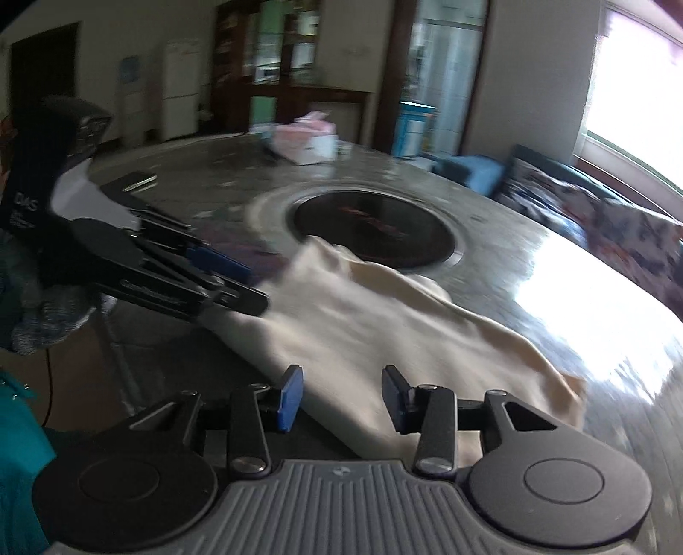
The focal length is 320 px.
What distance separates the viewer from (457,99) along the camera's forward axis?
140.66 inches

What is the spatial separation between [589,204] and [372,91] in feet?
6.244

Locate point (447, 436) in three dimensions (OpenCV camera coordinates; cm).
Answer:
(2.5, 3.2, 6.6)

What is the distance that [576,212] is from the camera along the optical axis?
1.425m

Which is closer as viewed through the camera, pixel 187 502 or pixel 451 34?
pixel 187 502

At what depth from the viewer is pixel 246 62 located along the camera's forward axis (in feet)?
11.024

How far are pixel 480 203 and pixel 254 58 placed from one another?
4.524 meters

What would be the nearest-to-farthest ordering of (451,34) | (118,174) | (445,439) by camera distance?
(445,439), (118,174), (451,34)

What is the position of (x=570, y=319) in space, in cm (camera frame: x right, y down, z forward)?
(27.0, 2.7, 30.3)

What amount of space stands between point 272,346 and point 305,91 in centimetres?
257.8

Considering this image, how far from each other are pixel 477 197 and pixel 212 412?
64.5 cm

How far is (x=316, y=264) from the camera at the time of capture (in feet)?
0.911

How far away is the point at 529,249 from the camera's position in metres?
0.435

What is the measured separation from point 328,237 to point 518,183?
67.94 inches

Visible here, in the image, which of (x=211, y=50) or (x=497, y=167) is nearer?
(x=497, y=167)

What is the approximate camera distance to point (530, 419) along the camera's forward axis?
0.070 meters

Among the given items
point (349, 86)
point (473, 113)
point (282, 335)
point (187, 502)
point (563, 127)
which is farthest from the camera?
point (349, 86)

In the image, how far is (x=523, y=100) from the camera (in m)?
1.544

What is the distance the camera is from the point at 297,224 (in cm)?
38.9

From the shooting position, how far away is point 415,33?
1975 mm

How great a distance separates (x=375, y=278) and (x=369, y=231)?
142mm

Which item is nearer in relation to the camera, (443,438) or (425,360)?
(443,438)

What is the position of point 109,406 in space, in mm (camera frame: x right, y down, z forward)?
(-155, 73, 161)
